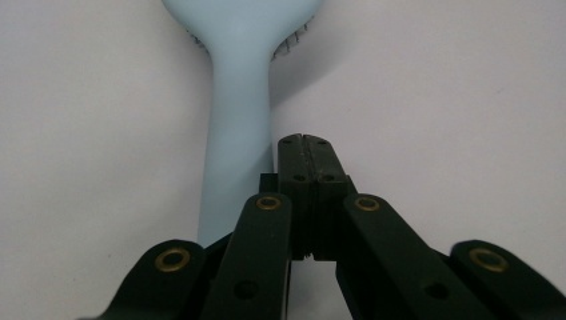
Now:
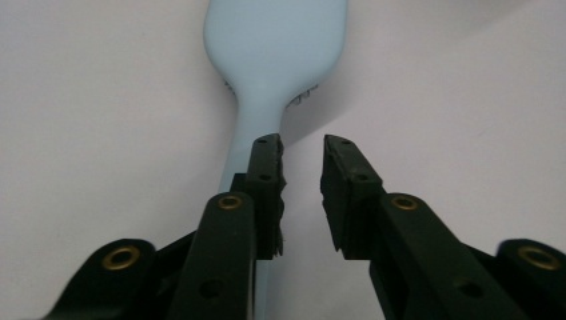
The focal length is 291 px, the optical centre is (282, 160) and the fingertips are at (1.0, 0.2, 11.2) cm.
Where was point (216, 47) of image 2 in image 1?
out of view
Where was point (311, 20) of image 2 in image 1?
out of view
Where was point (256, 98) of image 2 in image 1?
[234, 57]
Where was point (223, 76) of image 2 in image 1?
[191, 32]
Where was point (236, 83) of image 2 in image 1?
[209, 40]
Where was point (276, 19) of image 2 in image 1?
out of view
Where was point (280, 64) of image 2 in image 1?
[258, 6]
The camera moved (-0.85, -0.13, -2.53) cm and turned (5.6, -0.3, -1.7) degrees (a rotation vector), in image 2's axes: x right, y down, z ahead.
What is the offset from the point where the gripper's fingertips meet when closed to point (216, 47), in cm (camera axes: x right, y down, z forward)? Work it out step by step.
In image 1: out of view, so can't triangulate
Depth ≈ 13.8 cm
Right of the camera = (x - centre x) · depth / focal length = (216 - 282) · 13.8 / 291 = -3.1 cm
Down from the camera = (y - centre y) · depth / focal length = (47 - 160) · 13.8 / 291 = -5.4 cm
From the fingertips = (right, down, depth) - fingertips = (-3.1, -5.4, 13.8) - (1.0, 0.2, 11.2) = (-4.1, -5.6, 2.6) cm
Between the fingers? no
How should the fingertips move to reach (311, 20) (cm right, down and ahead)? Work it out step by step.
In image 1: out of view, so can't triangulate
Depth ≈ 14.3 cm
Right of the camera = (x - centre x) · depth / focal length = (311 - 282) · 14.3 / 291 = 1.4 cm
Down from the camera = (y - centre y) · depth / focal length = (20 - 160) · 14.3 / 291 = -6.9 cm
From the fingertips = (right, down, depth) - fingertips = (1.4, -6.9, 14.3) - (1.0, 0.2, 11.2) = (0.4, -7.1, 3.1) cm
Between the fingers? no
